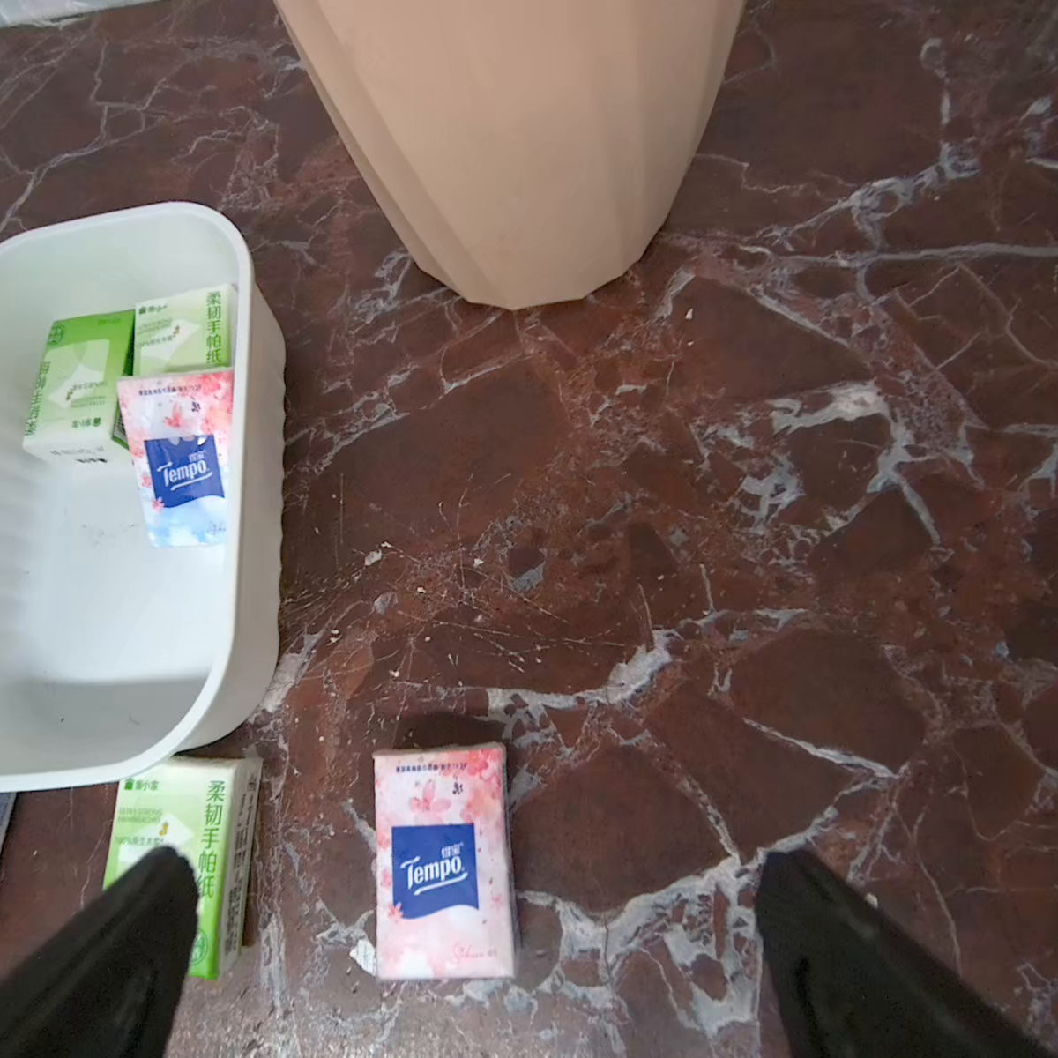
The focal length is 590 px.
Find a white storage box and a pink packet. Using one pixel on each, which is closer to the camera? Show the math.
White storage box: at (68, 651), depth ≈ 30.0 cm
Pink packet: at (444, 861), depth ≈ 22.5 cm
Depths: 22.5 < 30.0
Answer: pink packet
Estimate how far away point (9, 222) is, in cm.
39.5
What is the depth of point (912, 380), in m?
0.278
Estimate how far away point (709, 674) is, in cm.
25.7
